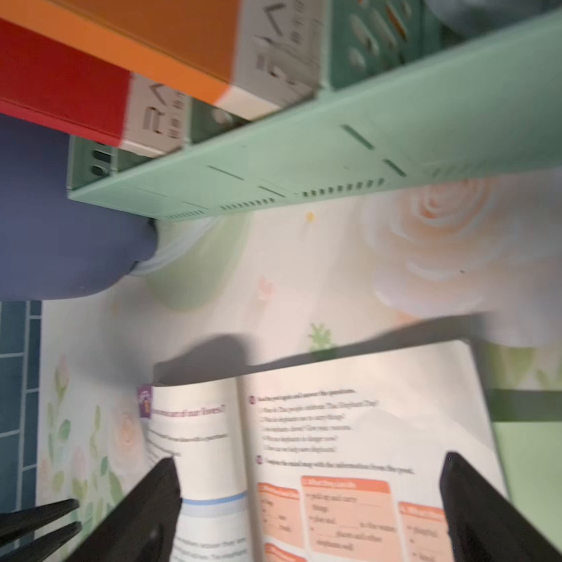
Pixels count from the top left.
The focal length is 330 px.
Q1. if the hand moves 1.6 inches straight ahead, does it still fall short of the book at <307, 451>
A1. yes

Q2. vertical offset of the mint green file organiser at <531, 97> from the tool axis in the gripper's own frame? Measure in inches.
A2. up by 3.4 inches

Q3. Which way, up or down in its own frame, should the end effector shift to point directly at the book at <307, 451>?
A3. down

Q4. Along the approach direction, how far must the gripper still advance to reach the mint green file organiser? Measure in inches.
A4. 1.9 inches

